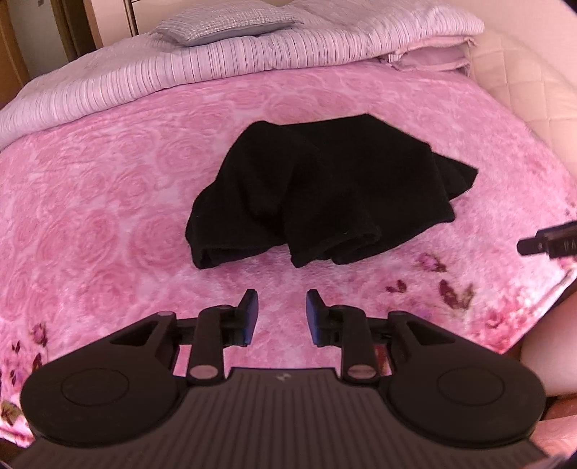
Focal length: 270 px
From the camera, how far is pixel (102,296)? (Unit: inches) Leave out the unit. 12.7
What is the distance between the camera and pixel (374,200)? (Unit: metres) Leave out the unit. 0.373
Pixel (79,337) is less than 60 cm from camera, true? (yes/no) Yes
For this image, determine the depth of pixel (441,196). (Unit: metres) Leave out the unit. 0.338
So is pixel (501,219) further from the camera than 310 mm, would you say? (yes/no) Yes
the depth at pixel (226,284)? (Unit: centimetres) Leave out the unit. 34.2
